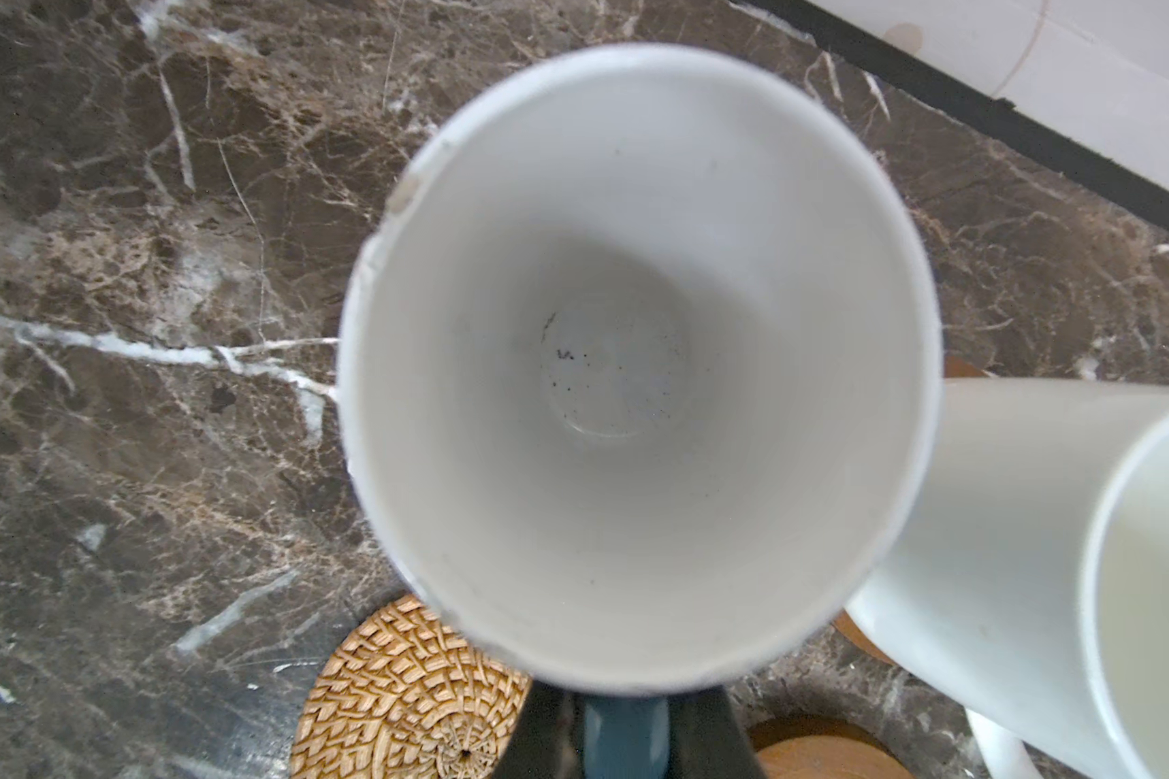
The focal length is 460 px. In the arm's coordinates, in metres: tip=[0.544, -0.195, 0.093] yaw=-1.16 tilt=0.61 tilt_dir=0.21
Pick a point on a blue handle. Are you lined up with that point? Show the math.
Blue handle: pixel (624, 752)
Going straight down, the gripper lands at: (617, 636)
Error right in the picture ≈ -0.004 m
Error up in the picture ≈ 0.001 m
Picture right, in the arm's axes = (cos(yaw), sin(yaw)) = (cos(-1.16), sin(-1.16)) = (0.399, -0.917)
Picture up, in the arm's axes = (-sin(yaw), cos(yaw)) = (0.917, 0.399)
Move = error right × picture right + error up × picture up = -0.004 × (0.399, -0.917) + 0.001 × (0.917, 0.399) = (-0.001, 0.004) m
Goal = tip + move = (0.544, -0.195) + (-0.001, 0.004) = (0.543, -0.191) m
Distance to move = √((-0.001)² + 0.004²) = 0.004 m
Lined up (within 0.02 m)? 0.004 < 0.02, so yes
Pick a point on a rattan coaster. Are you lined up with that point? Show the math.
Rattan coaster: pixel (411, 706)
Going straight down, the gripper lands at: (617, 636)
Error right in the picture ≈ -0.060 m
Error up in the picture ≈ -0.045 m
Picture right, in the arm's axes = (cos(yaw), sin(yaw)) = (cos(-1.16), sin(-1.16)) = (0.399, -0.917)
Picture up, in the arm's axes = (-sin(yaw), cos(yaw)) = (0.917, 0.399)
Move = error right × picture right + error up × picture up = -0.060 × (0.399, -0.917) + (-0.045) × (0.917, 0.399) = (-0.065, 0.037) m
Goal = tip + move = (0.544, -0.195) + (-0.065, 0.037) = (0.479, -0.158) m
Distance to move = √((-0.065)² + 0.037²) = 0.075 m
Lined up (within 0.02 m)? 0.075 ≥ 0.02, so no
